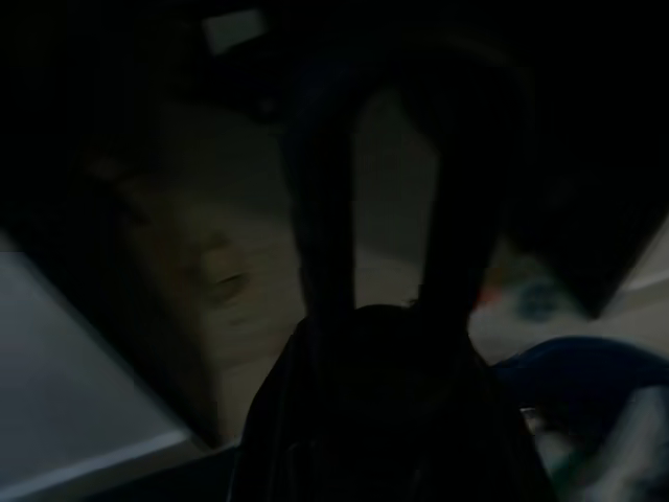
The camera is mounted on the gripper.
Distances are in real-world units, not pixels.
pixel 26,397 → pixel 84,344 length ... 0.11m
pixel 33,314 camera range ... 0.41m
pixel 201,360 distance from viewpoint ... 0.78m
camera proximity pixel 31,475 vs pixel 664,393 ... pixel 664,393
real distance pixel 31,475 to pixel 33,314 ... 0.36m
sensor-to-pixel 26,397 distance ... 0.49m
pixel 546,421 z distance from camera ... 0.51m
